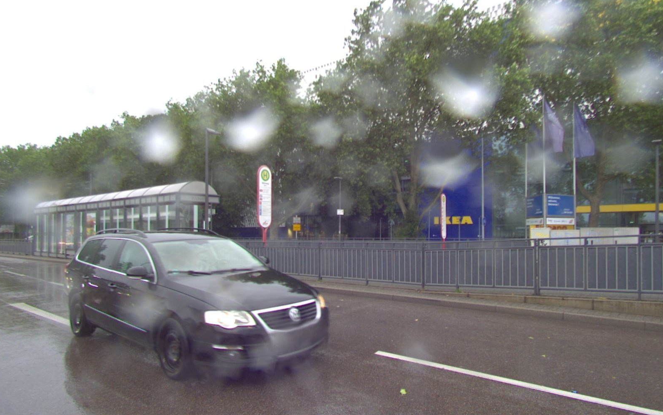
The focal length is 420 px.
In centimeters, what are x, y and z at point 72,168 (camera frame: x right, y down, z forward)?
(-3939, -577, 6307)

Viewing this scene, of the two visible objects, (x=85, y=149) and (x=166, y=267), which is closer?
(x=166, y=267)

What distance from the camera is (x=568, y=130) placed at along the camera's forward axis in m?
34.5

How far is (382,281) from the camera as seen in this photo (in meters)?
9.20

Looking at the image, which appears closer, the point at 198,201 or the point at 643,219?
the point at 198,201

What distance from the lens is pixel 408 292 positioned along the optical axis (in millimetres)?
8395

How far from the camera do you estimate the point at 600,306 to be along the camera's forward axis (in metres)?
6.50

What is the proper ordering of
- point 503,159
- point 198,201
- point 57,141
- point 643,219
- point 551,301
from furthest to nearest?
1. point 57,141
2. point 643,219
3. point 503,159
4. point 198,201
5. point 551,301

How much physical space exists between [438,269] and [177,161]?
3915 cm

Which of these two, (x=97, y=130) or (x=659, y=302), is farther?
(x=97, y=130)

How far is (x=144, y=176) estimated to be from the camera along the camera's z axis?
58957 mm

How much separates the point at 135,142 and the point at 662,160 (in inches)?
2133

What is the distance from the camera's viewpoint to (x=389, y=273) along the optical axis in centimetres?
909

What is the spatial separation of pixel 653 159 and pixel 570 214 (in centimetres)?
613

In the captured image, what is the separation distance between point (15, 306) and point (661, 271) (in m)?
11.6

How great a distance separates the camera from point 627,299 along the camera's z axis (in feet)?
20.9

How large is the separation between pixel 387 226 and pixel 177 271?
61.8 metres

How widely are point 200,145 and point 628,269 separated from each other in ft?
124

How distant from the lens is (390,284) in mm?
9261

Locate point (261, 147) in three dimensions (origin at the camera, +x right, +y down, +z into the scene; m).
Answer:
(-6.66, -5.53, 39.73)

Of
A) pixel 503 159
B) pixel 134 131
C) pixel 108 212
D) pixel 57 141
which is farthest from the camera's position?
pixel 57 141

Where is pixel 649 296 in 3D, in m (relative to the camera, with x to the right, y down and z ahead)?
(4.78, 1.31, 6.33)

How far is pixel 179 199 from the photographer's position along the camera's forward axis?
48.5 feet
